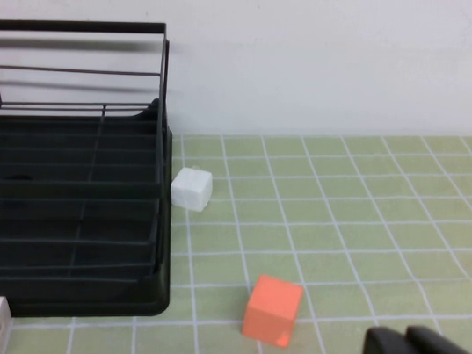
[request] If you sort the orange cube at pixel (272, 308) and the white cube at pixel (192, 188) by x ascending, which is at index 0, the orange cube at pixel (272, 308) or the white cube at pixel (192, 188)?
(A) the orange cube
(B) the white cube
[reply] B
[request] If a crop box centered on the orange cube at pixel (272, 308) were slid until it was centered on the white cube at pixel (192, 188), would it slide right or left?
(A) left
(B) right
[reply] A
